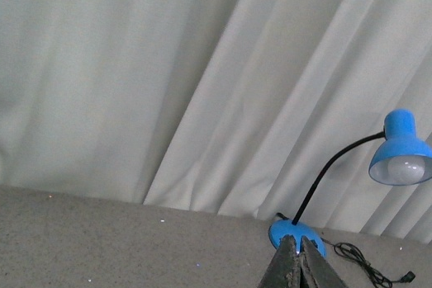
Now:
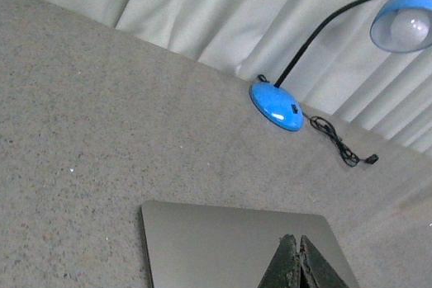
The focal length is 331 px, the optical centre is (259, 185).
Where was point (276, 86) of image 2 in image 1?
[293, 223]
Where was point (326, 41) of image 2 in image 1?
[335, 175]
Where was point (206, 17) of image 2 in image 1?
[220, 179]
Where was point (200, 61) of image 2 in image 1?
[219, 214]
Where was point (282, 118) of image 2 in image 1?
hidden
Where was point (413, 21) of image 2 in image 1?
[407, 163]
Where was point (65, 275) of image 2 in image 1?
out of view
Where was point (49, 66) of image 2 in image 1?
[82, 264]
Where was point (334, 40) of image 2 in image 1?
[343, 172]
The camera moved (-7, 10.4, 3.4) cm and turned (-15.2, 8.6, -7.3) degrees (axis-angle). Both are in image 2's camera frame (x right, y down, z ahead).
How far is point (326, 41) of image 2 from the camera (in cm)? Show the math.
Same point in image 1: (335, 175)
Lens distortion: small
Corrected for the turn = (335, 175) rotated by (15.2, -8.6, 7.3) degrees = (292, 93)
Parallax in y = 93 - 41 = 52 px
Pixels from centre = 93 - 185 = -92 px
Depth = (focal length * move down - pixels from centre * move ahead) / parallax = (331 * 10.4 - (-92) * 3.4) / 52 = (3442.4 - (-312.8)) / 52 = 3755.2 / 52 = 72.2 cm
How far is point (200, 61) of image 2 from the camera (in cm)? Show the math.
Same point in image 1: (219, 214)
Lens distortion: small
Corrected for the turn = (219, 214) rotated by (15.2, -8.6, 7.3) degrees = (168, 116)
Parallax in y = 116 - 61 = 55 px
Pixels from centre = 116 - 185 = -69 px
Depth = (focal length * move down - pixels from centre * move ahead) / parallax = (331 * 10.4 - (-69) * 3.4) / 55 = (3442.4 - (-234.6)) / 55 = 3677 / 55 = 66.9 cm
